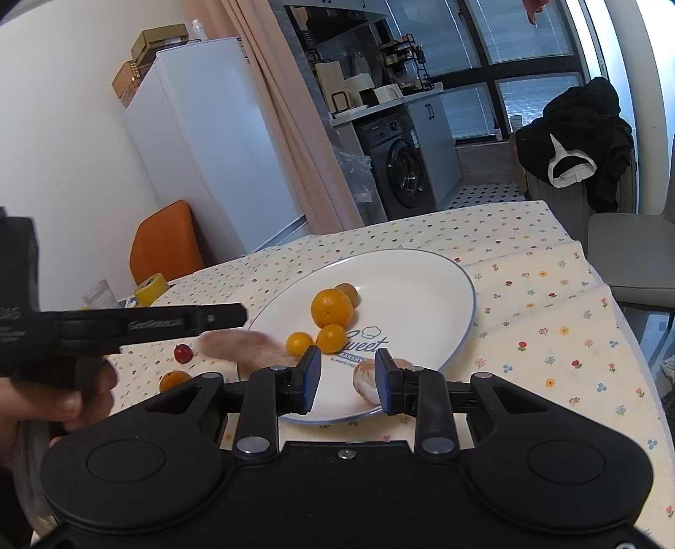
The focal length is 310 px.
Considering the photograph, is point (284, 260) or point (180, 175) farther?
point (180, 175)

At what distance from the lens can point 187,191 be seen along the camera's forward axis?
1.10m

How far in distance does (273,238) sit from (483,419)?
3.938ft

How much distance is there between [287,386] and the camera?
97 millimetres

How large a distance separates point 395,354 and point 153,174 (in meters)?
1.44

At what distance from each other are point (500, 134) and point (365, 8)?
1.50 metres

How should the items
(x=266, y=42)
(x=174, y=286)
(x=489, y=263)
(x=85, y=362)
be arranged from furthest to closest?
1. (x=266, y=42)
2. (x=174, y=286)
3. (x=489, y=263)
4. (x=85, y=362)

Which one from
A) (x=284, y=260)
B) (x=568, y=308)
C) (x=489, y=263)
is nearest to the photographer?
(x=568, y=308)

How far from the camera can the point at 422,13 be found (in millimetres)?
1956

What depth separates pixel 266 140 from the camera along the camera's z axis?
1.14 meters

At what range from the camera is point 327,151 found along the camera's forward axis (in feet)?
4.19

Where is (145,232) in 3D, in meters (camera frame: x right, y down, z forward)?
(-0.921, -0.213, 1.216)

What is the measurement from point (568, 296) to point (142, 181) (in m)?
1.62

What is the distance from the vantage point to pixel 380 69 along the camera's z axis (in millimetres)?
2337

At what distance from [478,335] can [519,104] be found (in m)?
2.65

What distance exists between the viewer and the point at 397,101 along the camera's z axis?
1.71 m

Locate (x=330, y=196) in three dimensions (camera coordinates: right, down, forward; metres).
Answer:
(-0.072, -0.355, 1.326)

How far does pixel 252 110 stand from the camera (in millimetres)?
1075

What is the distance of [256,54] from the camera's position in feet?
3.33

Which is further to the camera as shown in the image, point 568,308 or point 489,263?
point 489,263

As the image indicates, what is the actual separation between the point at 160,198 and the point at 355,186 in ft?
3.16

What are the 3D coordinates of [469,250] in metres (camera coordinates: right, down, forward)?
(0.142, -0.033, 0.345)
